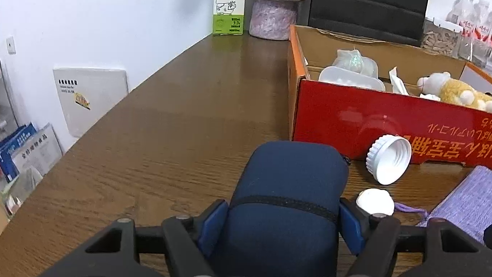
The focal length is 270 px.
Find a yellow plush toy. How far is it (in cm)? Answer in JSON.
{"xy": [455, 91], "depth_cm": 29.4}
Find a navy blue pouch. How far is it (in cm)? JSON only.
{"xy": [281, 229], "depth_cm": 11.9}
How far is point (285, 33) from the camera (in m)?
0.568
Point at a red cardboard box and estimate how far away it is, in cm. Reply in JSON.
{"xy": [347, 118], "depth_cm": 20.7}
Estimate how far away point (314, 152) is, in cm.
16.2
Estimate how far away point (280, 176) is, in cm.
14.5
